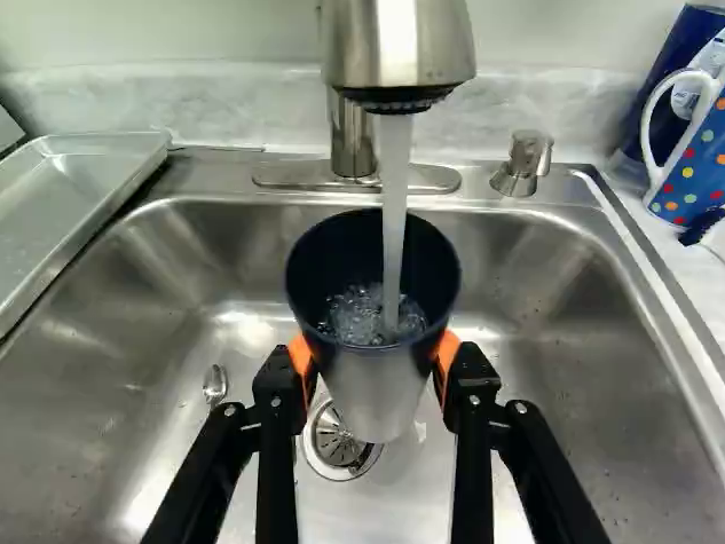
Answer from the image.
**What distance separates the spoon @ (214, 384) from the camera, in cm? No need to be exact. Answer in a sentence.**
The camera sees the spoon @ (214, 384) at a depth of 39 centimetres.

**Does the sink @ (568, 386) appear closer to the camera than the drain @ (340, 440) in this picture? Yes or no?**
Yes

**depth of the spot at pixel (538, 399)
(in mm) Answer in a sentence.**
The spot at pixel (538, 399) is at a depth of 339 millimetres.

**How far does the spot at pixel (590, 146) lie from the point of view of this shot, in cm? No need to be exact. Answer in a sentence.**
The z-distance from the camera to the spot at pixel (590, 146) is 36 centimetres.

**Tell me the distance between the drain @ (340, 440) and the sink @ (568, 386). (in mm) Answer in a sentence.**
The real-world distance between the drain @ (340, 440) and the sink @ (568, 386) is approximately 291 millimetres.

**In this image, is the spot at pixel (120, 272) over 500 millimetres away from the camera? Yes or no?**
No

